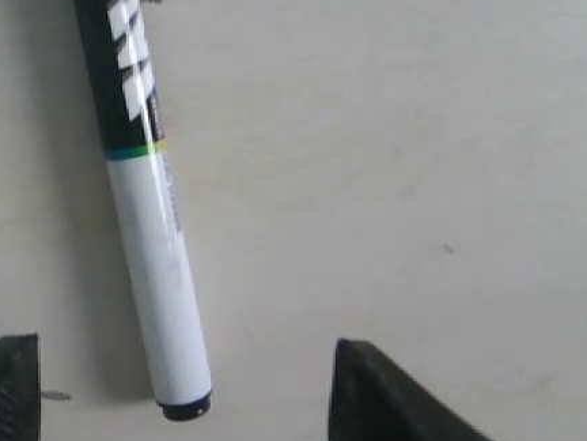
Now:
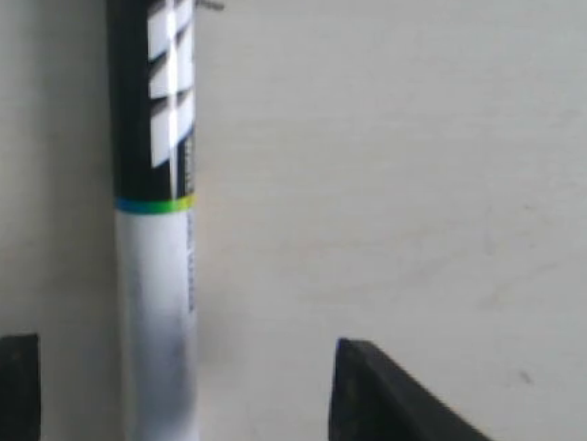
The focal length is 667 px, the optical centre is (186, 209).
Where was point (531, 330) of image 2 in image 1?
[442, 208]
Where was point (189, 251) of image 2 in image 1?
[169, 183]
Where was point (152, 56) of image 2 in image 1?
[116, 38]
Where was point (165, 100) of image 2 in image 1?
[130, 68]
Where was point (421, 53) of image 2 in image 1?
[313, 9]
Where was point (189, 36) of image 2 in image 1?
[140, 21]
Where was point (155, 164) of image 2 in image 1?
[131, 118]
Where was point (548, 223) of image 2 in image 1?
[435, 122]
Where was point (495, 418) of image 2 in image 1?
[431, 286]
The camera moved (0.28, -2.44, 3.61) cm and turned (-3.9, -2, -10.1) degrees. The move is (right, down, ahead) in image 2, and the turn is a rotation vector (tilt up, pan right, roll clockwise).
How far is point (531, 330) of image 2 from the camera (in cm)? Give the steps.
Same point in image 1: (442, 208)
Lens distortion: small
With the camera's turn undone = (442, 208) rotated by (3.9, 2, 10.1) degrees = (469, 210)
Disparity in y = 210 - 330 = -120 px
Pixels from centre = 210 - 209 = 1 px
Depth = (focal length * move down - pixels from centre * move ahead) / disparity = (667 * (-2.44) - 1 * 3.61) / (-120) = (-1627.48 - 3.61) / (-120) = -1631.09 / (-120) = 13.6 cm
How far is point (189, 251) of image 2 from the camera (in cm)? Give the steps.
Same point in image 1: (169, 183)
Lens distortion: small
With the camera's turn undone = (169, 183) rotated by (3.9, 2, 10.1) degrees = (201, 137)
Disparity in y = 137 - 251 = -114 px
Pixels from centre = 137 - 209 = -72 px
Depth = (focal length * move down - pixels from centre * move ahead) / disparity = (667 * (-2.44) - (-72) * 3.61) / (-114) = (-1627.48 - (-259.92)) / (-114) = -1367.56 / (-114) = 12.0 cm
